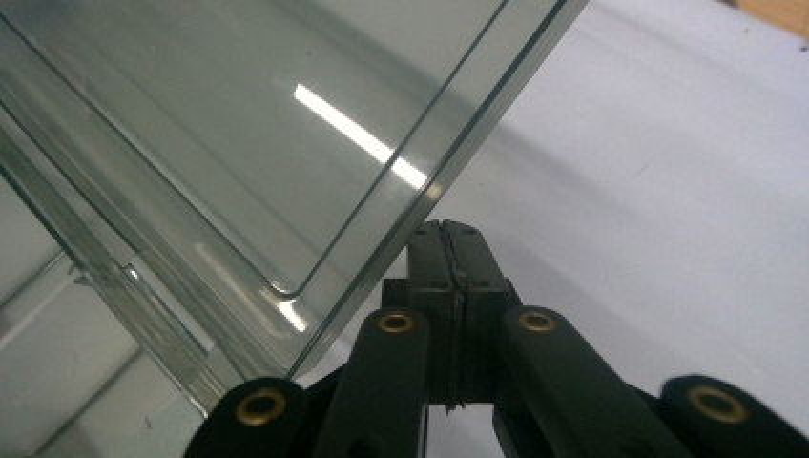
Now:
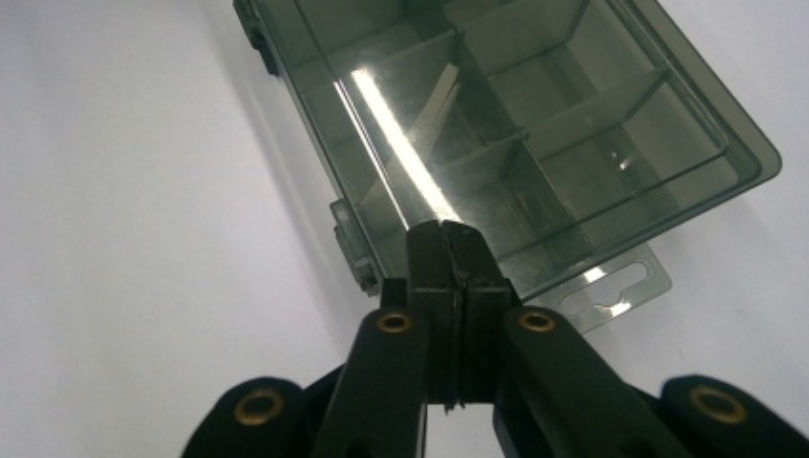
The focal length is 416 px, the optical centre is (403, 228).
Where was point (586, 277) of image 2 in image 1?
out of view
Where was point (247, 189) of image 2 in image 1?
out of view
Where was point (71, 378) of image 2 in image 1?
out of view
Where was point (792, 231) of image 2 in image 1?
hidden
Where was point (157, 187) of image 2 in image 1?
out of view
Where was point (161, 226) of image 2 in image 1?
out of view
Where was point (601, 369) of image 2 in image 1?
on the gripper
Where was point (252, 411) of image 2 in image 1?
on the gripper
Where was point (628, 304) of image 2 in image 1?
out of view
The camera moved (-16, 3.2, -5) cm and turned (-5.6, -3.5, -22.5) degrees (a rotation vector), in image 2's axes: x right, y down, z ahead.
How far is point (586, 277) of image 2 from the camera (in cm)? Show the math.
In image 1: out of view, so can't triangulate
Estimated depth ≈ 13.6 cm
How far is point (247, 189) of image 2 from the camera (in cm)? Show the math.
In image 1: out of view, so can't triangulate
Estimated depth ≈ 18.8 cm
